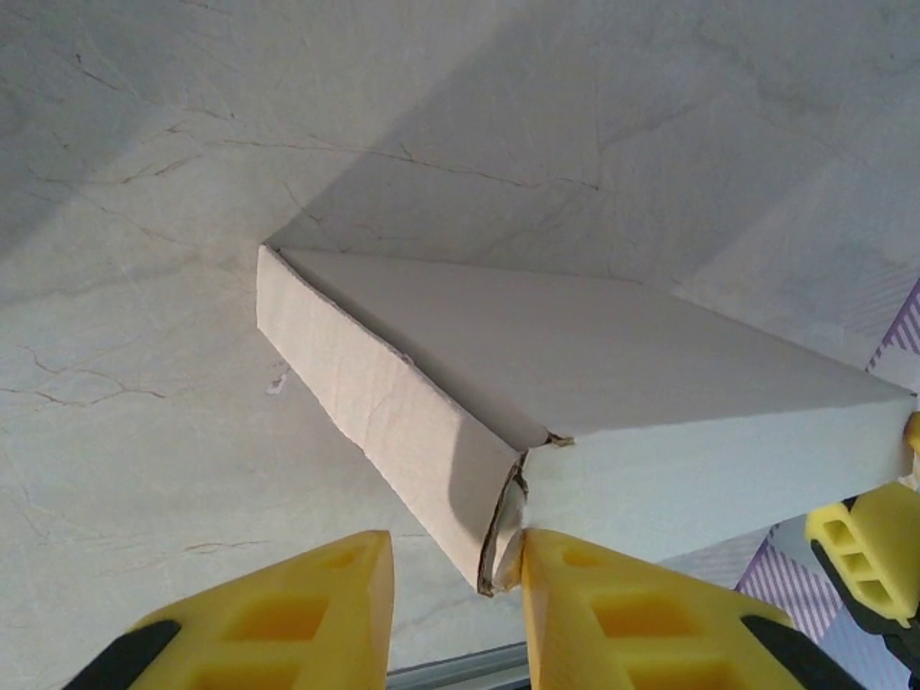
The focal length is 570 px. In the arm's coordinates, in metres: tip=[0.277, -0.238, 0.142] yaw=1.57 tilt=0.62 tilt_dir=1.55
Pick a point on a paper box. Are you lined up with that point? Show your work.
Paper box: pixel (608, 413)
Going straight down, the gripper lands at: (448, 552)
Gap right in the picture ≈ 0.035 m
Gap up in the picture ≈ 0.015 m
Picture right, in the arm's axes = (cos(yaw), sin(yaw)) = (cos(1.57), sin(1.57)) = (0.001, 1.000)
Picture up, in the arm's axes = (-sin(yaw), cos(yaw)) = (-1.000, 0.001)
Move = gap right × picture right + gap up × picture up = 0.035 × (0.001, 1.000) + 0.015 × (-1.000, 0.001) = (-0.015, 0.035) m
New position = tip + move = (0.277, -0.238) + (-0.015, 0.035) = (0.262, -0.203) m
Length of the move = √((-0.015)² + 0.035²) = 0.038 m
Lined up (within 0.02 m)? 0.038 ≥ 0.02, so no
